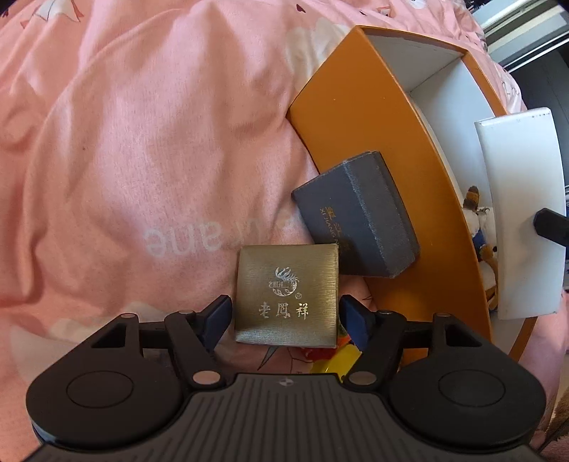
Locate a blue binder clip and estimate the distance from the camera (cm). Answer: Not in the image
From the camera's point of view, is point (213, 171) or point (444, 213) farther away? Answer: point (213, 171)
Point to the orange box, then give the depth in cm. Answer: (359, 117), 15cm
How much distance separates the camera from the pink bedcover located at (142, 142) in cm? No need to be exact. Answer: 13
